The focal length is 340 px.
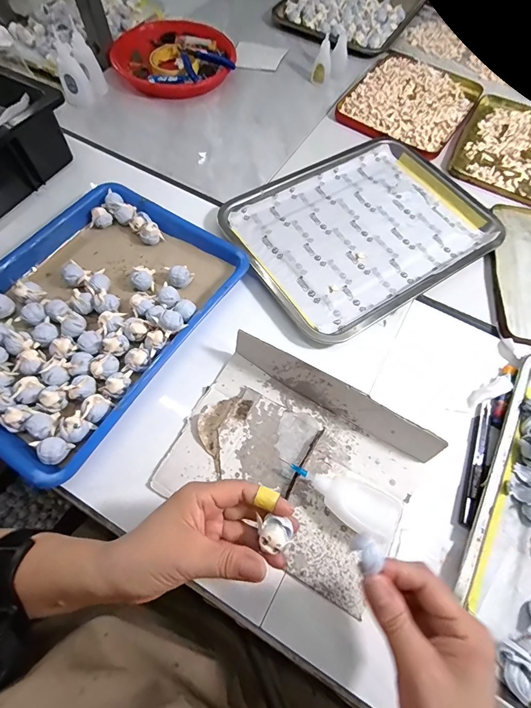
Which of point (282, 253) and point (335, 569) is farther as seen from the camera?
point (282, 253)

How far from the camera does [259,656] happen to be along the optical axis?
366 mm

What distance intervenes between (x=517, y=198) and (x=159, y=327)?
1.803ft

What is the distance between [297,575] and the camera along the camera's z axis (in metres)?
0.307

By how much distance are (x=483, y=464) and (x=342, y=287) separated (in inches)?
9.84

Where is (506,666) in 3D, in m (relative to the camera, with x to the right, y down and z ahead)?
(0.195, 0.253, 0.276)

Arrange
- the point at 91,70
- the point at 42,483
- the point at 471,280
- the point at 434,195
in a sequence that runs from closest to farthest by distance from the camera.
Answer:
the point at 42,483, the point at 471,280, the point at 434,195, the point at 91,70

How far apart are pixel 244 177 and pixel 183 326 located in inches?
11.63

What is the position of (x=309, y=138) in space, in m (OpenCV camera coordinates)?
(0.073, -0.358, 0.568)

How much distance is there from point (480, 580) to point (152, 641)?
11.53 inches

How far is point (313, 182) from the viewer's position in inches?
20.16

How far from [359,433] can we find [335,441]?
0.090 feet

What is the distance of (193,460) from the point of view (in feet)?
1.120

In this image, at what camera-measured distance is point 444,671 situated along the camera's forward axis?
196 mm

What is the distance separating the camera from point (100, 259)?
44.5cm

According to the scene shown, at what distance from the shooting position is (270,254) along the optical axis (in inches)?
17.94

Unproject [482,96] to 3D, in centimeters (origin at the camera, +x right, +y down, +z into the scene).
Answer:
(38.7, -46.1, 60.9)

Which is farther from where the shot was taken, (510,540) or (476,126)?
(476,126)

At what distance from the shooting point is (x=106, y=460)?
340 millimetres

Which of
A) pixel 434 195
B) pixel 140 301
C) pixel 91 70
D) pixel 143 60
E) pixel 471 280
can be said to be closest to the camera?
pixel 140 301

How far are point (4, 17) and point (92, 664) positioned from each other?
1.172 meters

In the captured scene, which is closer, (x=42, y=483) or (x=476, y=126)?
(x=42, y=483)

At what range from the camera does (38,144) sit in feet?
1.538
